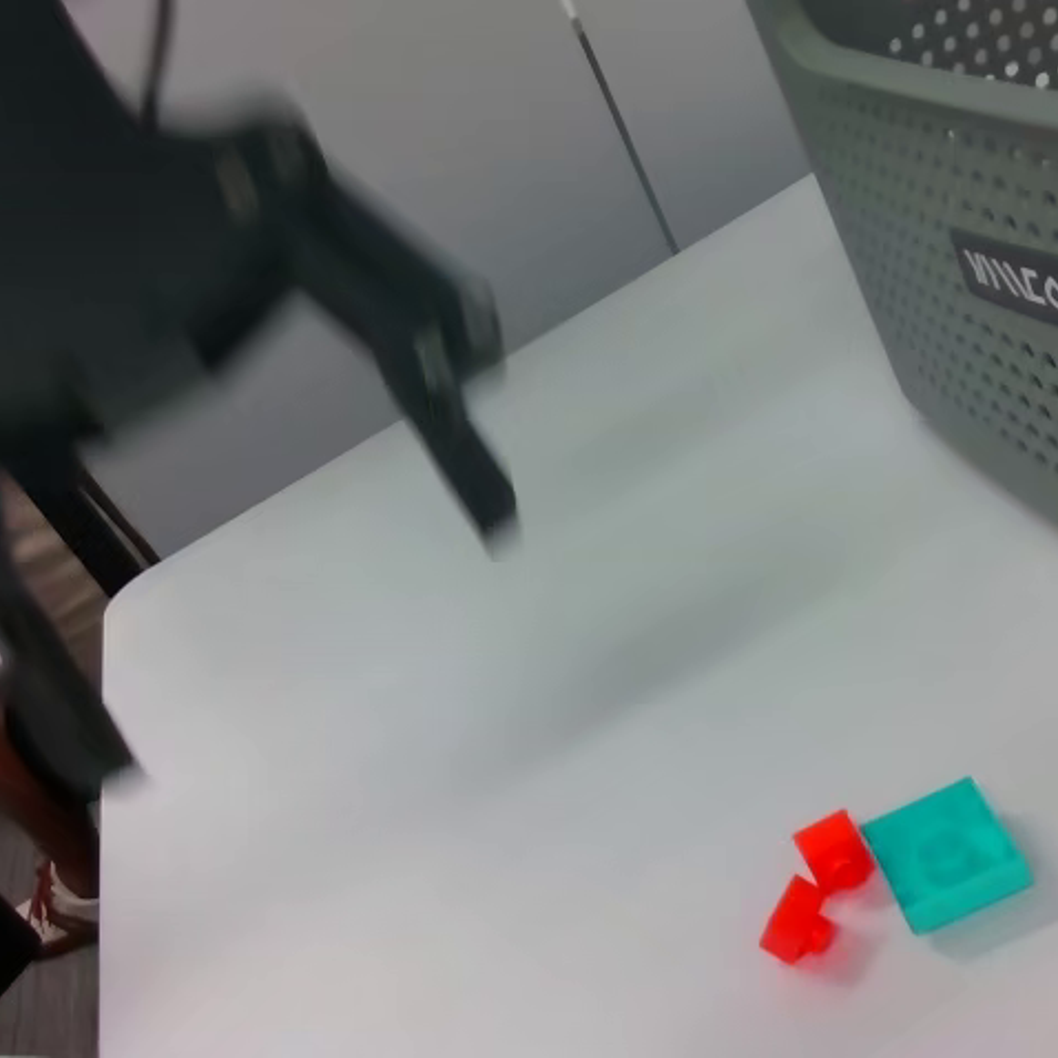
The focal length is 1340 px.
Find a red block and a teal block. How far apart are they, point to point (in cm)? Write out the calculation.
Red block: at (833, 846), depth ≈ 34.6 cm
Teal block: at (946, 853), depth ≈ 33.4 cm
Gap across the image ≈ 2.6 cm
Depth gap = 34.6 − 33.4 = 1.2 cm
Total distance = √(gap across the image² + depth gap²) = √(2.6² + 1.2²) = 2.9 cm
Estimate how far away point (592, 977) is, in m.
0.366
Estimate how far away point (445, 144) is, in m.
0.798
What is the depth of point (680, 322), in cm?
67.8
